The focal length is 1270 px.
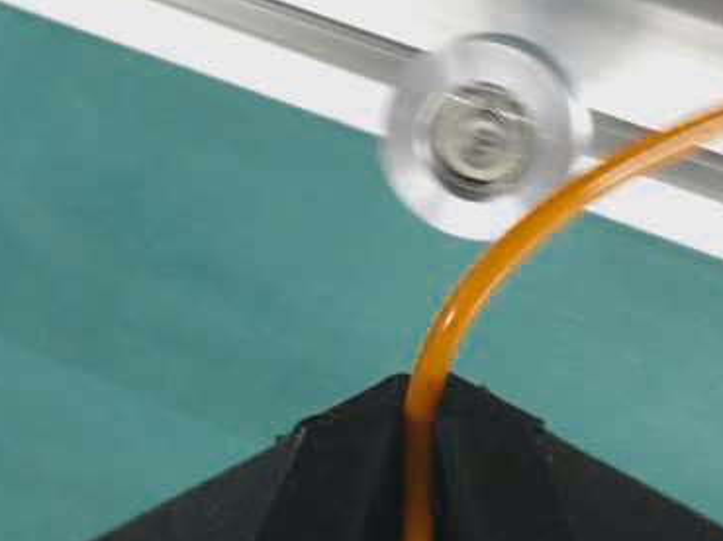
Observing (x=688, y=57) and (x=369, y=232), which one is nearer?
(x=688, y=57)

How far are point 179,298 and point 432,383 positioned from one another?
6.86 inches

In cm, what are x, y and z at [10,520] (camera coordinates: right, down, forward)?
(-9.5, 6.8, 34.6)

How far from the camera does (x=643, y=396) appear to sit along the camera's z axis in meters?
0.282

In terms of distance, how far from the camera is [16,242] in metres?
0.318

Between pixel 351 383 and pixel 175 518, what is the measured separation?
21.0cm

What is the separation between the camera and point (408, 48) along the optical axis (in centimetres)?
25.3

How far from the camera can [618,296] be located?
277 mm

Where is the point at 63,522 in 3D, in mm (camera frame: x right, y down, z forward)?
(-80, 68, 342)

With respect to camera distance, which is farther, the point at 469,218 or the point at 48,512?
the point at 48,512

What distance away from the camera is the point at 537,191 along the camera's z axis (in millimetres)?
210

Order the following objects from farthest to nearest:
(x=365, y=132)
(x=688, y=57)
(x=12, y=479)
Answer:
(x=12, y=479) > (x=365, y=132) > (x=688, y=57)

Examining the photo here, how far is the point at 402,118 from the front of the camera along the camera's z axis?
213mm

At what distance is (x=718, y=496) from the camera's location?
0.932 ft

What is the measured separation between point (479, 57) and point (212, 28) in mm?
71

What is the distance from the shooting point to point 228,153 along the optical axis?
294 millimetres

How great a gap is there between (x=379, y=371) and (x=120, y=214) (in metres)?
0.072

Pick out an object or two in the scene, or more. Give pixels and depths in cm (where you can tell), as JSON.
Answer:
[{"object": "shaft", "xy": [481, 136], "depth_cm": 21.3}, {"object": "band", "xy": [477, 277]}]
